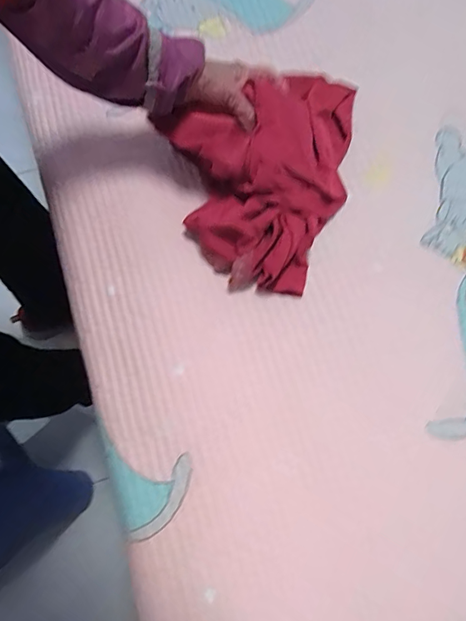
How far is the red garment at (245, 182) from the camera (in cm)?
47.3
